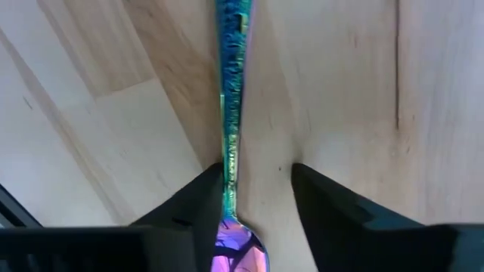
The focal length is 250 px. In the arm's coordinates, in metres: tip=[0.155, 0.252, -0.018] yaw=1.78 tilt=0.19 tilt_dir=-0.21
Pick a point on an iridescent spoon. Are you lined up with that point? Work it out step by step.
Iridescent spoon: at (240, 255)
Spot straight below the gripper: (265, 177)
Error right in the picture: about -0.009 m
Error up in the picture: about -0.028 m
Picture right, in the arm's axes = (cos(yaw), sin(yaw)) = (cos(1.78), sin(1.78)) = (-0.208, 0.978)
Picture up, in the arm's axes = (-sin(yaw), cos(yaw)) = (-0.978, -0.208)
Move = error right * picture right + error up * picture up = -0.009 * (-0.208, 0.978) + (-0.028) * (-0.978, -0.208) = (0.029, -0.003) m
Goal = tip + move = (0.155, 0.252) + (0.029, -0.003) = (0.184, 0.249) m
Distance to move = sqrt(0.029^2 + (-0.003)^2) = 0.029 m
Lined up (within 0.02 m)? 0.029 >= 0.02, so no
